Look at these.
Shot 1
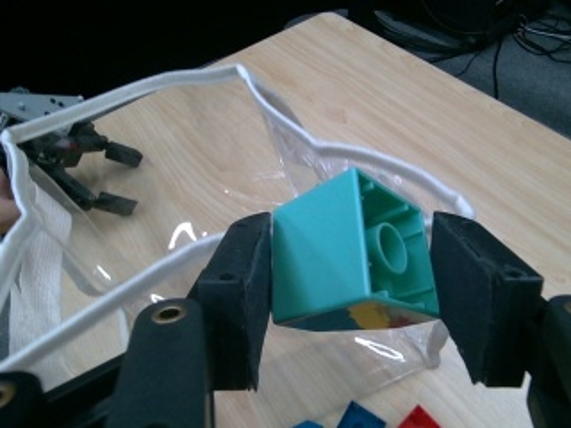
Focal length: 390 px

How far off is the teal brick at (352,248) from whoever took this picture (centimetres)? ~8.5 centimetres
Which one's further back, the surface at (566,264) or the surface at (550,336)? The surface at (566,264)
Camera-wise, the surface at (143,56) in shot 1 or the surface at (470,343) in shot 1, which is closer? The surface at (470,343) in shot 1
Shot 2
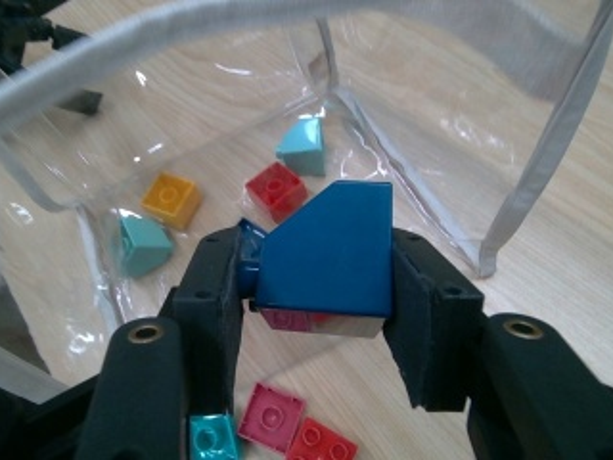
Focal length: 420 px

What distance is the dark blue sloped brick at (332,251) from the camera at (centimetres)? ~9.6 centimetres
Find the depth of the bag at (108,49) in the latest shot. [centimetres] ~10.7 centimetres
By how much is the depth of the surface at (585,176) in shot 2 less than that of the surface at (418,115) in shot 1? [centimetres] 19.8 centimetres
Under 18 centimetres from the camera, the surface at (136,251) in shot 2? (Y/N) N
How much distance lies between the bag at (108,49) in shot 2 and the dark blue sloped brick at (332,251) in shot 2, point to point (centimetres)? ~8.0 centimetres
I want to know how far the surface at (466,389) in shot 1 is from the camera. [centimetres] ~30.6 centimetres
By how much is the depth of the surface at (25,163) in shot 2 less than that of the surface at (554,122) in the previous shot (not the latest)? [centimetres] 105.0 centimetres
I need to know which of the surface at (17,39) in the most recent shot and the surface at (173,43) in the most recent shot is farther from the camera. The surface at (17,39) in the most recent shot
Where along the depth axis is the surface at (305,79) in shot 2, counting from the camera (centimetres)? ~37.0 centimetres
